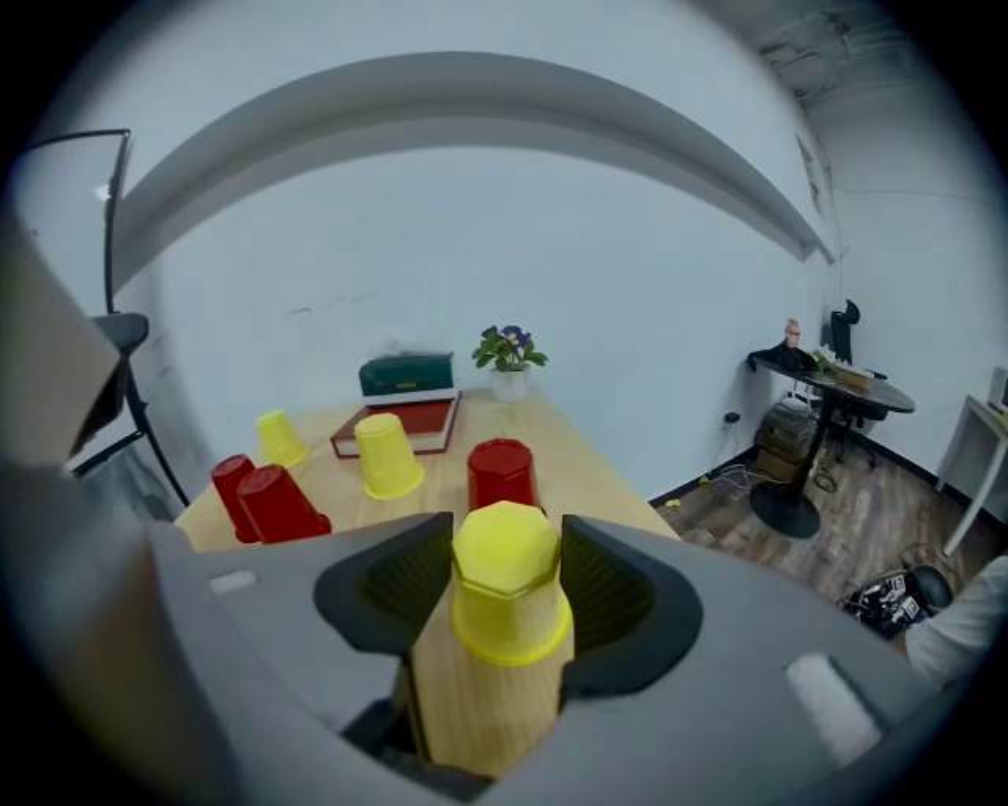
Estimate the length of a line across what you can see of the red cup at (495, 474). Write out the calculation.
True size: about 4.7 cm
Endpoints: (466, 476), (534, 473)
Size in the image = sqrt((534 - 466)^2 + (476 - 473)^2) = 68 px
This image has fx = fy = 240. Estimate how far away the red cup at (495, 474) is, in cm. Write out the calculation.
Distance = focal length * true size / size in the image = 240 * 4.7 / 68 = 16.6 cm
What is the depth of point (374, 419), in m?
0.24
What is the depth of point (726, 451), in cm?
103.2
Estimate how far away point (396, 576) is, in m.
0.06
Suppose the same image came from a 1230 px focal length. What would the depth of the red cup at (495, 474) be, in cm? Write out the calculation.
Distance = focal length * true size / size in the image = 1230 * 4.7 / 68 = 85.0 cm
